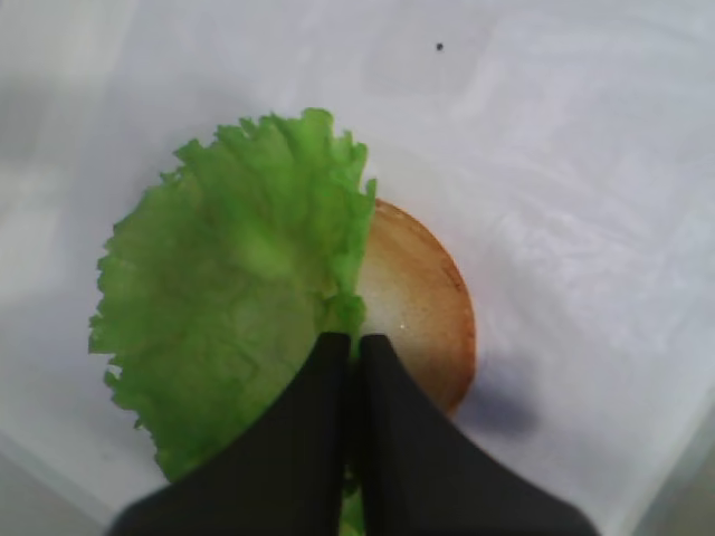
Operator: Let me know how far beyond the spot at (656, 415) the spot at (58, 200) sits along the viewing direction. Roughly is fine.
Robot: 4 centimetres more distance.
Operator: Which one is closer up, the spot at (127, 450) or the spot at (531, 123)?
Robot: It's the spot at (531, 123).
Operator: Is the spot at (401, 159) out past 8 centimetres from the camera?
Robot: Yes
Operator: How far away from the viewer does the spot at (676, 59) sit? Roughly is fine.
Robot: I'd say 14 centimetres.
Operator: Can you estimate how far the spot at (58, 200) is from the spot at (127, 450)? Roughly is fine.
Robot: Straight line: 9 centimetres.
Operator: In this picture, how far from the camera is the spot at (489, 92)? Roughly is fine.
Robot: About 15 centimetres.
